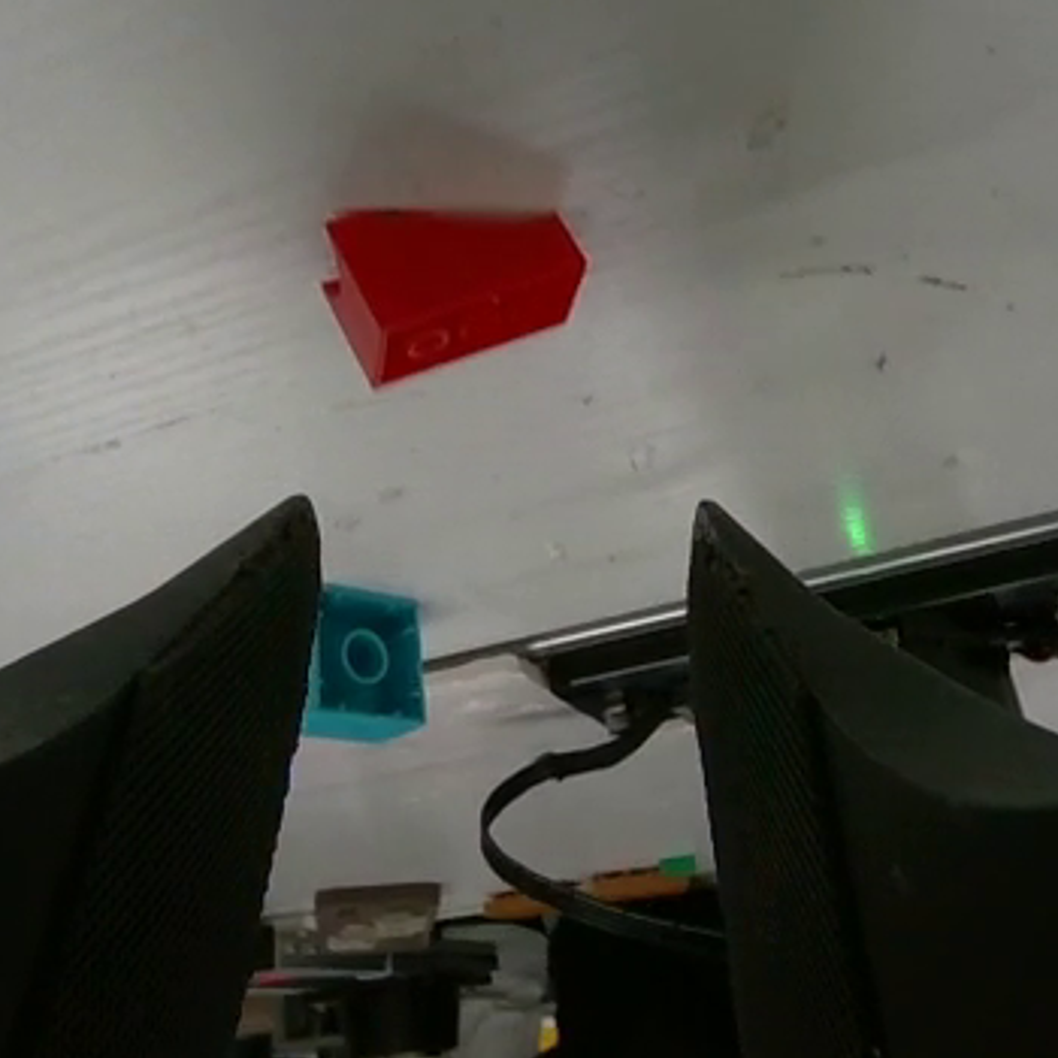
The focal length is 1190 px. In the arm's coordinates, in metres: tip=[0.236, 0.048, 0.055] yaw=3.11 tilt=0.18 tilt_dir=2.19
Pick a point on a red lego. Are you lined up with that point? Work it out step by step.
Red lego: at (424, 291)
Where the gripper would land: (482, 319)
Error right in the image ~ -0.008 m
Error up in the image ~ 0.006 m
Image right, in the arm's axes = (cos(yaw), sin(yaw)) = (cos(3.11), sin(3.11)) = (-1.000, 0.032)
Image up, in the arm's axes = (-sin(yaw), cos(yaw)) = (-0.032, -1.000)
Move = error right * image right + error up * image up = -0.008 * (-1.000, 0.032) + 0.006 * (-0.032, -1.000) = (0.008, -0.006) m
Target = tip + move = (0.236, 0.048) + (0.008, -0.006) = (0.244, 0.042) m
Length of the move = sqrt(0.008**2 + (-0.006)**2) = 0.010 m
Lined up (within 0.02 m)? 0.010 < 0.02, so yes
